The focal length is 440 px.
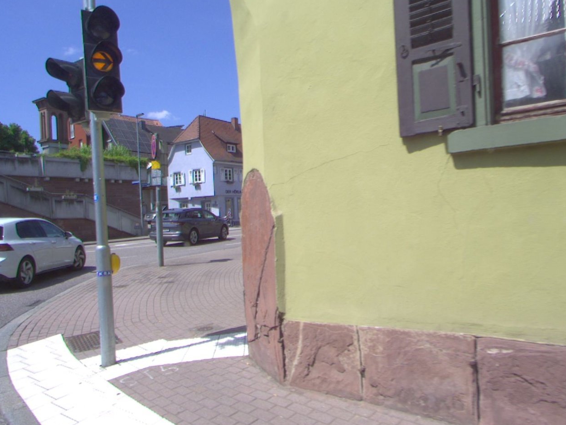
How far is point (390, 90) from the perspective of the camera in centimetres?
296

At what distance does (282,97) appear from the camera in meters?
3.50

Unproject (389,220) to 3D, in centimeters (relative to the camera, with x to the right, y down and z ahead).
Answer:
(73, 5, 300)

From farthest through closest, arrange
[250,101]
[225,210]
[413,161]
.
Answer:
[225,210] → [250,101] → [413,161]

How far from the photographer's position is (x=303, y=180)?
3.42m

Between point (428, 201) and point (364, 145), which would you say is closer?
point (428, 201)

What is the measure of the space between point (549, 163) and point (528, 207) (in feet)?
0.85

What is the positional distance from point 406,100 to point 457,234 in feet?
2.90

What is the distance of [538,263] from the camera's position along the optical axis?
2.44m

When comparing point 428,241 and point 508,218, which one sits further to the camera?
point 428,241

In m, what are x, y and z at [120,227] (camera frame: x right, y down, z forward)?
(-10.81, 0.97, 31.11)

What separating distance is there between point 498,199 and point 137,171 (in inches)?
1372

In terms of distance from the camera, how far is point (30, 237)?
33.9 feet

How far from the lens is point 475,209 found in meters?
2.65

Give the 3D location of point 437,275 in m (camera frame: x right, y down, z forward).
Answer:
(1.00, 0.39, 2.79)

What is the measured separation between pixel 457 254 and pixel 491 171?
0.53 m

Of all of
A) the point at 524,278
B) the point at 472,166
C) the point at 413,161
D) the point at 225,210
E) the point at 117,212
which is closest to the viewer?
the point at 524,278

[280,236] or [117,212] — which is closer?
[280,236]

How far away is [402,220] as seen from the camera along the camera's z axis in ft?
9.61

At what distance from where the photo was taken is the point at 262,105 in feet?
12.0

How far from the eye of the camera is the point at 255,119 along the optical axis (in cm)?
380

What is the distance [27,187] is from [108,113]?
25.7m

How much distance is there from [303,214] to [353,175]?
1.71 feet
